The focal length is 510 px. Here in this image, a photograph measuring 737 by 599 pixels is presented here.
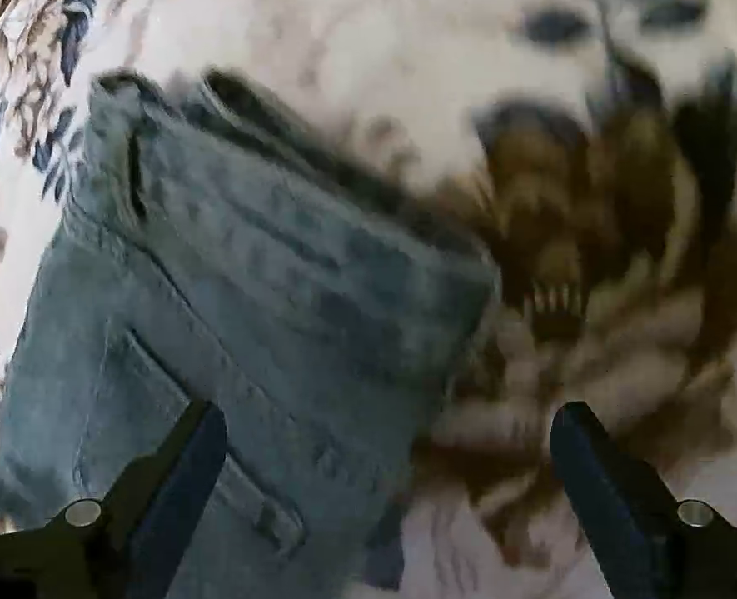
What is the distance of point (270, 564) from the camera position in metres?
0.188

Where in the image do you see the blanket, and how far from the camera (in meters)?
(641,173), 0.144 meters

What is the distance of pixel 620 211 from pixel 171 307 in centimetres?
16.8

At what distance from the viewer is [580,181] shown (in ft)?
0.499

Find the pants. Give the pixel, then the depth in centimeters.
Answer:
[241,306], 17.2 centimeters

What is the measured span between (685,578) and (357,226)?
11.6 centimetres

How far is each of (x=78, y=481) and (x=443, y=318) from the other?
231mm

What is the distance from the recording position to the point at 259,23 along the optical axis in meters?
0.199

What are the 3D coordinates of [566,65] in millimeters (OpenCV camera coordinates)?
(67, -78, 151)

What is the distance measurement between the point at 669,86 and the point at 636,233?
52 mm

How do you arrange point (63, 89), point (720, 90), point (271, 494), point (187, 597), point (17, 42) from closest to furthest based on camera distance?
point (720, 90)
point (271, 494)
point (187, 597)
point (63, 89)
point (17, 42)

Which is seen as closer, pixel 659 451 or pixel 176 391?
pixel 659 451

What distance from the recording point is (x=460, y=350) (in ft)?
0.490

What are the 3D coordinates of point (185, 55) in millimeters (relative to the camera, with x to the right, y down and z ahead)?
(-89, -116, 215)

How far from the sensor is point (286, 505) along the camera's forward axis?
0.591 ft

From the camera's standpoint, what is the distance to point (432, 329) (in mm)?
145

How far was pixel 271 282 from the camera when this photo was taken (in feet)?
0.528

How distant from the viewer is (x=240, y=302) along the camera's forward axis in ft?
0.562

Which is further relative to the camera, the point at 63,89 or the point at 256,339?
the point at 63,89
